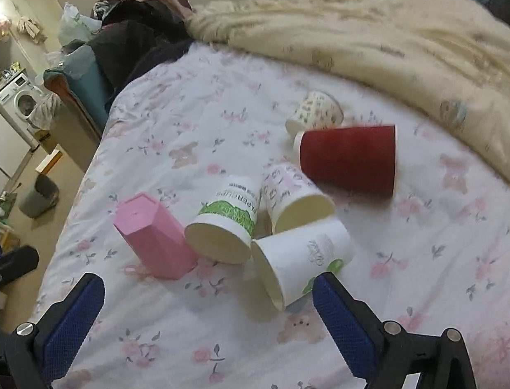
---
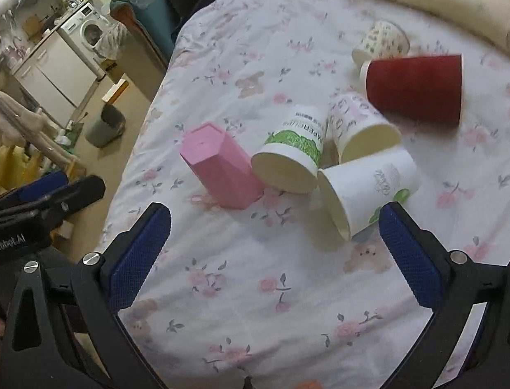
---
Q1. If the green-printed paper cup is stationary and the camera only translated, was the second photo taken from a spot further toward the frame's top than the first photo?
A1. no

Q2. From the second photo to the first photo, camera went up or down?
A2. up

